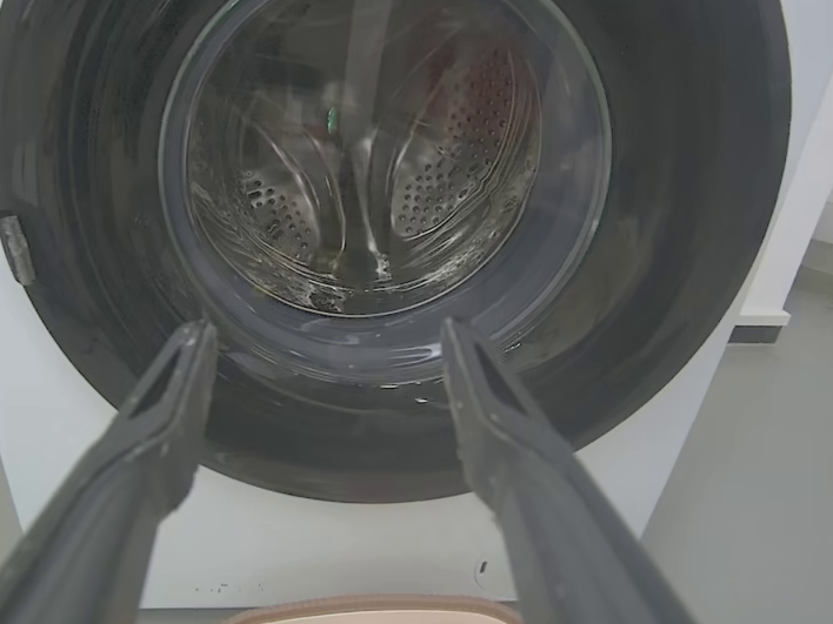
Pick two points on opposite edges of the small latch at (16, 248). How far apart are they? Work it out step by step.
Actual span ≈ 4.7 cm
Edge pixels: (4, 215), (30, 286)
Span in the image = √((30 − 4)² + (286 − 215)²) = 76 px
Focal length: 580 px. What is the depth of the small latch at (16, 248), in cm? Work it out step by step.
Depth = focal length × actual span ÷ span in the image = 580 × 4.7 ÷ 76 = 35.9 cm
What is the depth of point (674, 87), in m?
0.33
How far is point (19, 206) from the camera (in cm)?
35.6
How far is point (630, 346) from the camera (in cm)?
40.6
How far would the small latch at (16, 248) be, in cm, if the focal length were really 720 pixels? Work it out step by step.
Depth = focal length × actual span ÷ span in the image = 720 × 4.7 ÷ 76 = 44.5 cm
